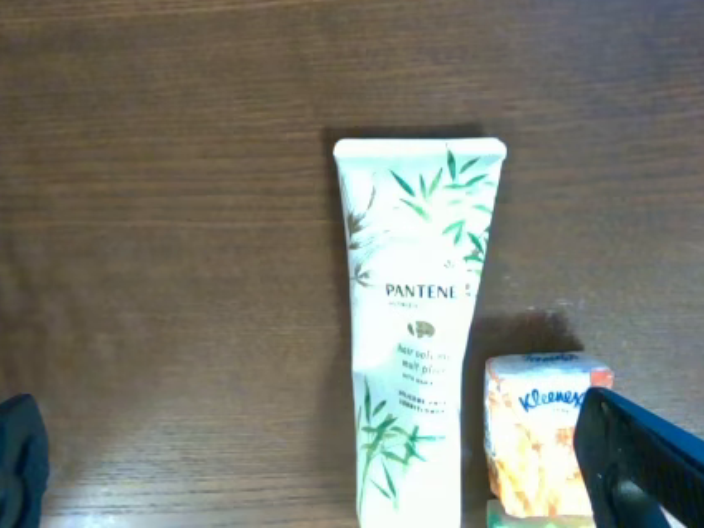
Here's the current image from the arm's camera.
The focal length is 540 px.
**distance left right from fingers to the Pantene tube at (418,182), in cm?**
4.6 cm right

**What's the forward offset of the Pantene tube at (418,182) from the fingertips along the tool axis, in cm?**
approx. 15.4 cm

